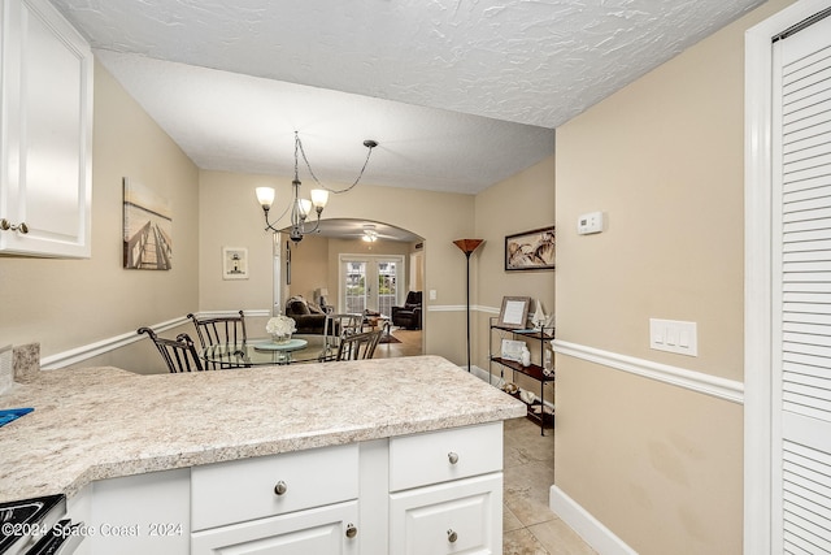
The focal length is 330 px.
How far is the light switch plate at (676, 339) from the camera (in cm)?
137.3
